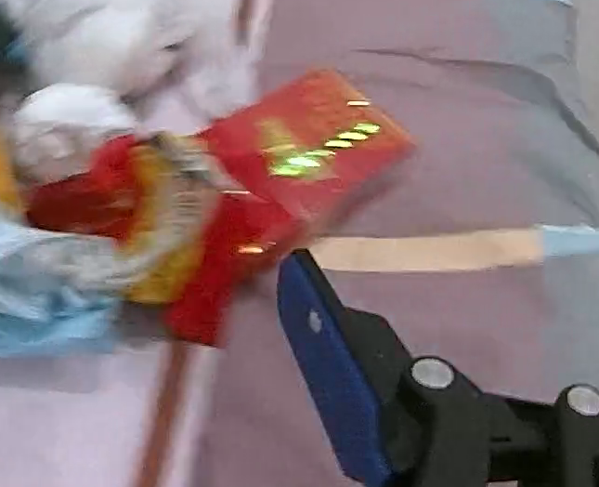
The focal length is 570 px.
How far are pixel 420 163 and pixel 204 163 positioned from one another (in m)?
0.11

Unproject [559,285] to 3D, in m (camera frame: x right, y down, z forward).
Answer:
(0.111, 0.023, 0.223)

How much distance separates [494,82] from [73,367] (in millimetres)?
233

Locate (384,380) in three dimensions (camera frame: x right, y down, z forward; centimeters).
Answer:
(1.4, 2.2, 8.9)

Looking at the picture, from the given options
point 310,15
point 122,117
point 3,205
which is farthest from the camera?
point 310,15

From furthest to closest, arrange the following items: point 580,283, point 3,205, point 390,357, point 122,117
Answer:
point 580,283 > point 122,117 > point 3,205 > point 390,357

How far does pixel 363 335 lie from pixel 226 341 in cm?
11.0

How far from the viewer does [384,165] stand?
22.0 cm

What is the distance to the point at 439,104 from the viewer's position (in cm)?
26.4

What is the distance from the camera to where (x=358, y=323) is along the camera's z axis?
0.10 m

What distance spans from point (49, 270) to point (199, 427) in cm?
7.2

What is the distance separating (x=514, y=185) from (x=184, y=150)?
0.15m

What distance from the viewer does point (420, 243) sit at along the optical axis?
227 millimetres

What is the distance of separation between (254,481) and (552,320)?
0.418 ft

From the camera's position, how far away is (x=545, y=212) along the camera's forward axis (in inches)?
9.44

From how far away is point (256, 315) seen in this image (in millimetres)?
206

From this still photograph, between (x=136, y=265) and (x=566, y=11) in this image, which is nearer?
(x=136, y=265)

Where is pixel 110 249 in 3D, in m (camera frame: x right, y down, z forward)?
(-0.059, 0.003, 0.173)

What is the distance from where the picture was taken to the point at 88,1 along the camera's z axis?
210mm

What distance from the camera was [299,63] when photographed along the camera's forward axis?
0.888 feet

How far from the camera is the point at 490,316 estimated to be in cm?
21.4

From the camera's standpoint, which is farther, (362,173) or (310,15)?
(310,15)

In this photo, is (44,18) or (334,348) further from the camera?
(44,18)
